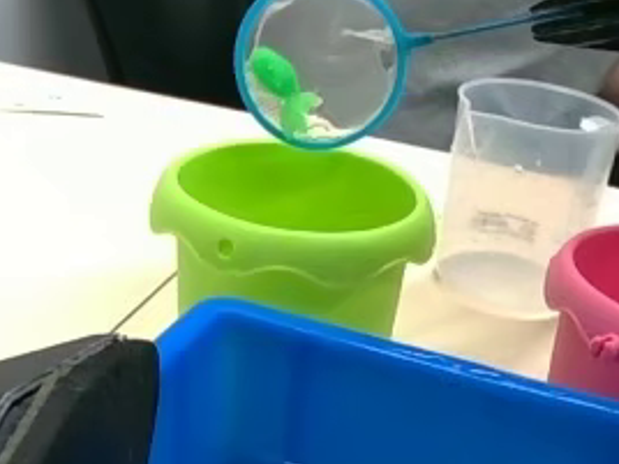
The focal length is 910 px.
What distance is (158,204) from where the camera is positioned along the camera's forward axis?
37.0cm

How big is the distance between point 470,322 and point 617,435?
0.785ft

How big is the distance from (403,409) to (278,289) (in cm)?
7.9

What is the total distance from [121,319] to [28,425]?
40.0 cm

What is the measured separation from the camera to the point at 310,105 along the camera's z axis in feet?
1.368

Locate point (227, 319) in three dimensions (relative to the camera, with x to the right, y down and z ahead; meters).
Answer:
(-0.027, 0.029, 0.305)

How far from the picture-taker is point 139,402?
0.096 meters

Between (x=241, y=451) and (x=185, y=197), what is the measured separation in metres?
0.104

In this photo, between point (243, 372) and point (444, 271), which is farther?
point (444, 271)

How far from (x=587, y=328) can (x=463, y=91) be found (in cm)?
23.0

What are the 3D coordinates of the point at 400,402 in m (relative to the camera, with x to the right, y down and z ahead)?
(0.028, 0.055, 0.289)

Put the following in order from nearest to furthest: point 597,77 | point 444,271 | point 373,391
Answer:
point 373,391, point 444,271, point 597,77

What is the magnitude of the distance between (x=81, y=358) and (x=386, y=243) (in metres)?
0.272

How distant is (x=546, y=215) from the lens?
1.664ft

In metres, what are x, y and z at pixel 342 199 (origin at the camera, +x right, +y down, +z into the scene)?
(0.015, -0.015, 0.434)

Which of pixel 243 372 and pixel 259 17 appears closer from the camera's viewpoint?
pixel 243 372

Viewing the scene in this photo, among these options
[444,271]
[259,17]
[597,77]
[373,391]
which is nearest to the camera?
[373,391]

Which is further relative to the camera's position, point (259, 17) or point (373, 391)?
point (259, 17)

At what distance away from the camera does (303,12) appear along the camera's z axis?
40.9 centimetres

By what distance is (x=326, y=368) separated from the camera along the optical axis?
29.6cm

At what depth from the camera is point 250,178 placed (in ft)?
1.410

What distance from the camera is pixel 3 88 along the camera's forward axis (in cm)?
80.6

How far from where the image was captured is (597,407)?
268 millimetres
